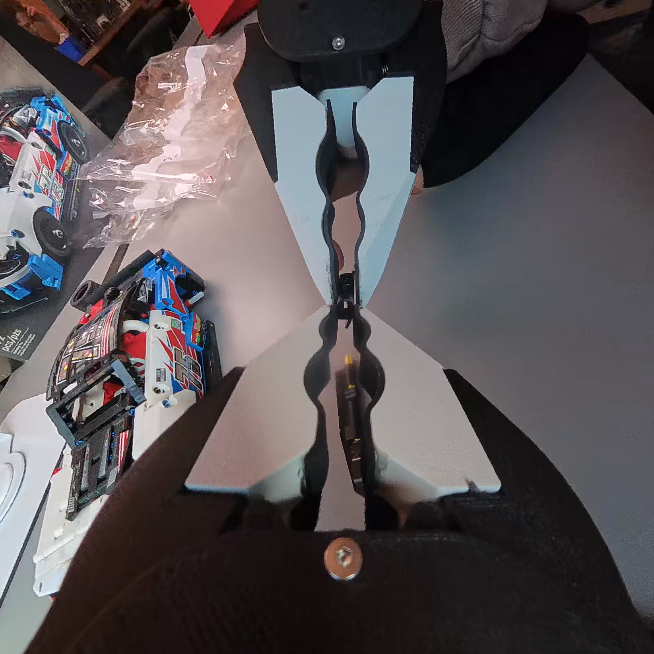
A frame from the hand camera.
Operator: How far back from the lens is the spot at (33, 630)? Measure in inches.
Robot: 9.2
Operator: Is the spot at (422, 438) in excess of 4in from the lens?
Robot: No
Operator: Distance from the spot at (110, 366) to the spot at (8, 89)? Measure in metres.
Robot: 0.512
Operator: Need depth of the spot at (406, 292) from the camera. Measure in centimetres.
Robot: 21.9
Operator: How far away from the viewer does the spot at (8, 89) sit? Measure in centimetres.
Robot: 47.8
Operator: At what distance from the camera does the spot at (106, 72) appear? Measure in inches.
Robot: 98.5
